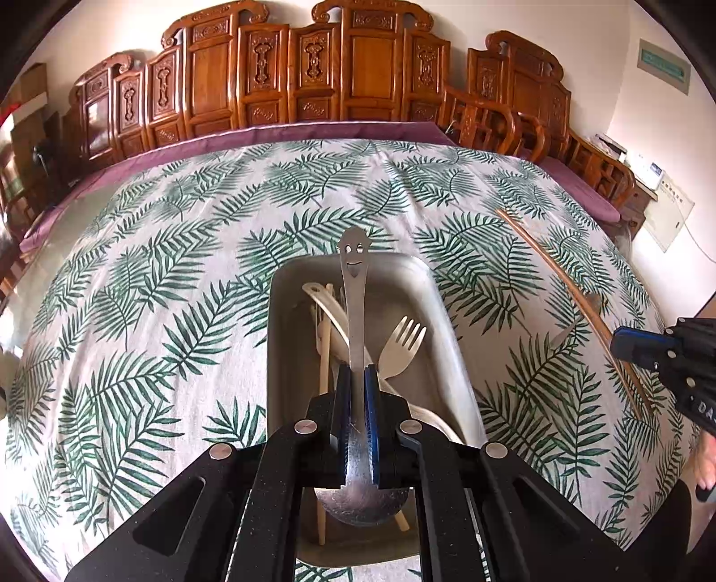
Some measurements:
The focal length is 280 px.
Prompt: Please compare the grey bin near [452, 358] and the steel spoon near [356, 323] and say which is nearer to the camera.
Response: Looks like the steel spoon.

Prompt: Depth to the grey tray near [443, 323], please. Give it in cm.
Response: Roughly 18.9 cm from the viewpoint.

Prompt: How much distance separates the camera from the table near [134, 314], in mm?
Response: Close to 229 mm.

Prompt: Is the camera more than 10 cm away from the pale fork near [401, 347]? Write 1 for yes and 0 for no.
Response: 1

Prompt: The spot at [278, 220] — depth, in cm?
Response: About 32.9 cm.

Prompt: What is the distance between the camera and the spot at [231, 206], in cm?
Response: Looks like 34.9 cm.

